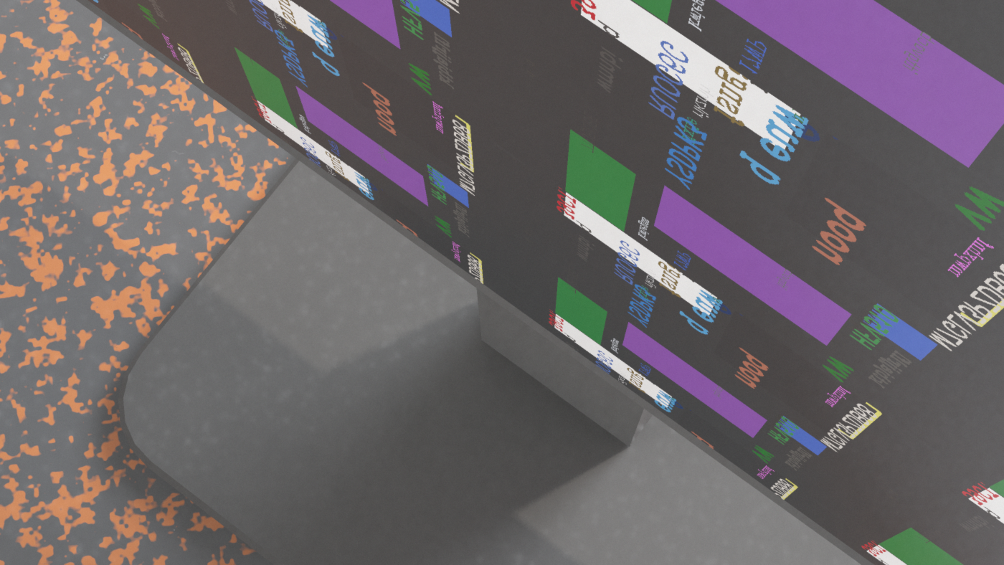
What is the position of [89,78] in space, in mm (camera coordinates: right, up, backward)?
(-134, 66, -532)

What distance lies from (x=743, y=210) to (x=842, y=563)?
275 millimetres

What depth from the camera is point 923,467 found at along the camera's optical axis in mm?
275

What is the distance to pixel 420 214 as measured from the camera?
14.18 inches

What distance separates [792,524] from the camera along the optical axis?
18.96 inches

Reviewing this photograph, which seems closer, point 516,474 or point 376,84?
point 376,84

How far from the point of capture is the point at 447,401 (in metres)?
0.493

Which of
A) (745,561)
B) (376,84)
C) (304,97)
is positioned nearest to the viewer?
(376,84)

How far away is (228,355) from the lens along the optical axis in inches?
19.56

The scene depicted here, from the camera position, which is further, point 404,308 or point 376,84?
point 404,308

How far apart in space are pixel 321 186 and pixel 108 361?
85mm

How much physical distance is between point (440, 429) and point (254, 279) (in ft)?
0.243

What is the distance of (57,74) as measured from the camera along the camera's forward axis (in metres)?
0.533

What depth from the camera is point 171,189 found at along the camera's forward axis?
20.54 inches

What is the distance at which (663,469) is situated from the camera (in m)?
0.486

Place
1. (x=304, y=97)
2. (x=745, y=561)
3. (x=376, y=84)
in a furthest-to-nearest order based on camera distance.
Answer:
1. (x=745, y=561)
2. (x=304, y=97)
3. (x=376, y=84)

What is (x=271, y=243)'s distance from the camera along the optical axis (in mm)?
506

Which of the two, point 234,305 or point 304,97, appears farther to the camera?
point 234,305

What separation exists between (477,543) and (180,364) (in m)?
0.105

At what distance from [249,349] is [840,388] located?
265 millimetres

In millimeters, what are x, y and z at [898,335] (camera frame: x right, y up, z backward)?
(56, -7, -230)

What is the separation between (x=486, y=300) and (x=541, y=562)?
86 mm

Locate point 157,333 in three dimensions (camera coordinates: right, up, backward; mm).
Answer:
(-105, -15, -499)
